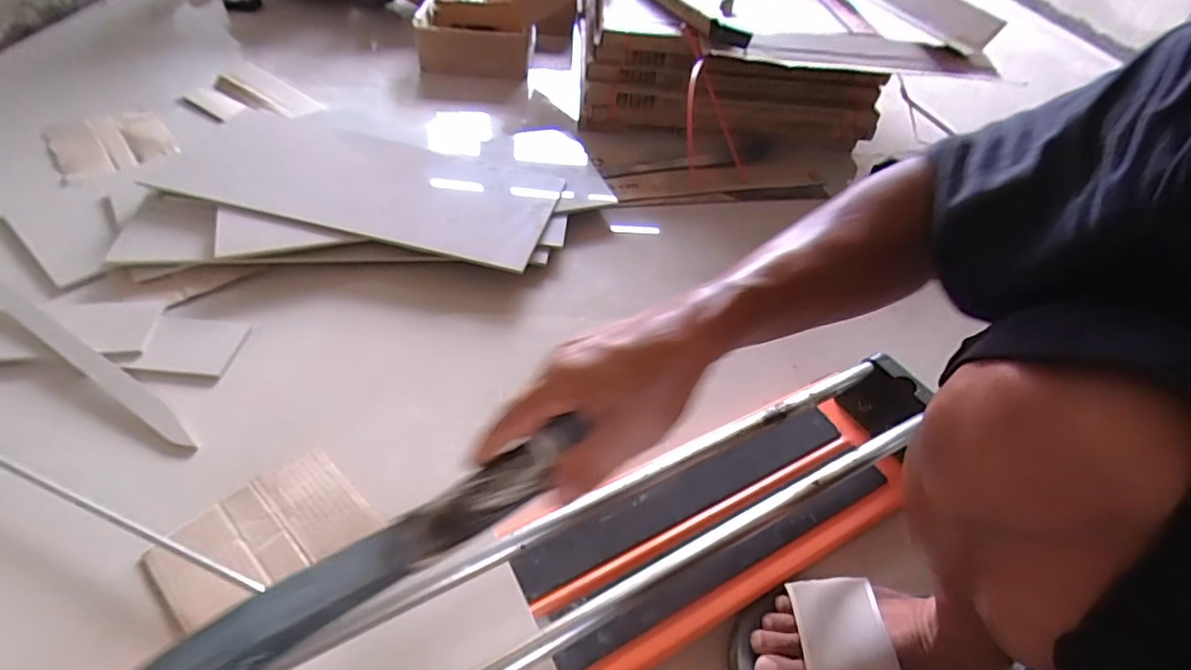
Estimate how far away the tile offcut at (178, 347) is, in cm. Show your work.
Edge pixels: (122, 365), (250, 326)
True span ≈ 16.9 cm
Apparent span = √((250 - 122)² + (365 - 326)²) = 134 px
Focal length ≈ 550 px
Distance = focal length × true span / apparent span = 550 × 16.9 / 134 = 69.4 cm
